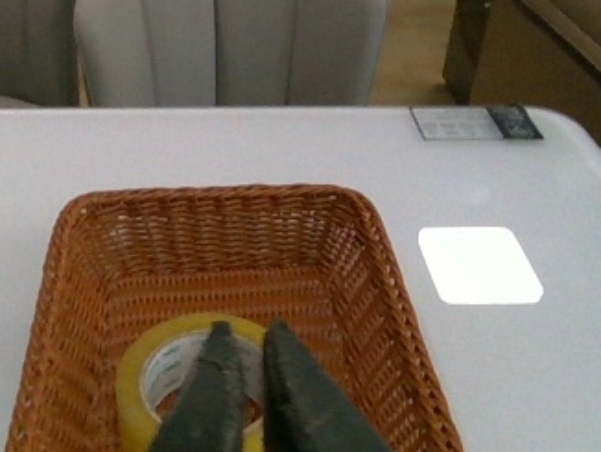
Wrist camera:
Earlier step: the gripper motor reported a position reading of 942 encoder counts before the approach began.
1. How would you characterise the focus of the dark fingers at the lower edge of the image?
Blurry and out of focus
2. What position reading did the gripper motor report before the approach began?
942 encoder counts
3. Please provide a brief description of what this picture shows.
A brown woven basket holding a roll of yellowish tape rests on a white table beside a flat white square, with dark gripper fingers reaching in from the lower edge and grey upholstered panels behind.
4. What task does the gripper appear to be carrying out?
Picking up or placing a tape roll
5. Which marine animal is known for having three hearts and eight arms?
The octopus has three hearts and eight arms.
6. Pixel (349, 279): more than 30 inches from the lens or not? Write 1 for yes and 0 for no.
0
